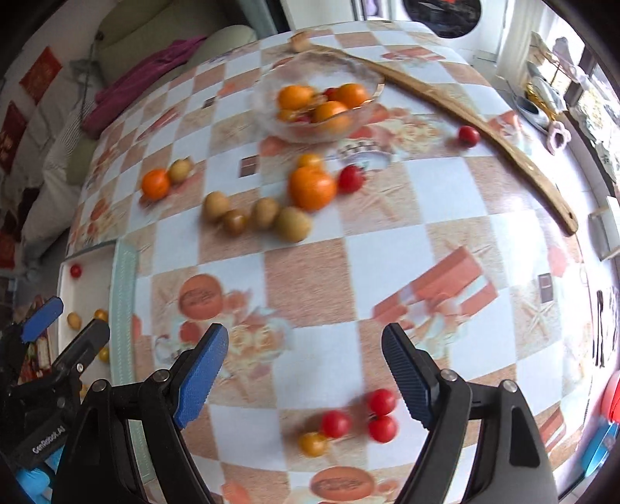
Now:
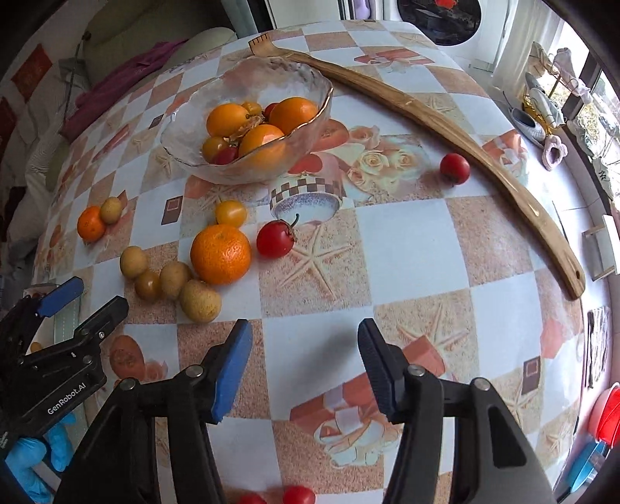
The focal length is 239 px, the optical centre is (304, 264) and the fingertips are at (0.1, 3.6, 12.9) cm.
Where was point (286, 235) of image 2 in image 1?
[360, 175]
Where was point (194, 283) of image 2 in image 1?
[291, 209]
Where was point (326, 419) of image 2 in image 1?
[401, 313]
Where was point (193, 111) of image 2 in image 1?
[263, 90]
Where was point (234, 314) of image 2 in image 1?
[320, 236]
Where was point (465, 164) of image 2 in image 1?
[476, 133]
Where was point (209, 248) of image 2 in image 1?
[306, 179]
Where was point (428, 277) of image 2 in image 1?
[459, 207]
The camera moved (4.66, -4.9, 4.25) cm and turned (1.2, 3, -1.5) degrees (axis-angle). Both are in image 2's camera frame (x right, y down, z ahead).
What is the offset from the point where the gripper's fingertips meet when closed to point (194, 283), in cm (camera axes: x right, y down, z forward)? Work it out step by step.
In image 1: (291, 209)
Lens distortion: too large to triangulate
Depth ≈ 12.9 cm
Right of the camera ≈ -6.4 cm
Down from the camera ≈ 1.1 cm
From the fingertips = (right, down, depth) - fingertips = (-6.4, 1.1, 12.9) - (0.1, 3.6, 12.9) = (-6.5, -2.5, 0.0) cm
Is that point where the fingertips would close? no
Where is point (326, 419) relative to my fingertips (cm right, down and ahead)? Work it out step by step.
In image 1: (401, 313)
Lens distortion: too large to triangulate
Depth ≈ 11.6 cm
Right of the camera ≈ 1.3 cm
Down from the camera ≈ 8.8 cm
From the fingertips = (right, down, depth) - fingertips = (1.3, 8.8, 11.6) - (0.1, 3.6, 12.9) = (1.2, 5.2, -1.3) cm
Is that point where the fingertips would close? no
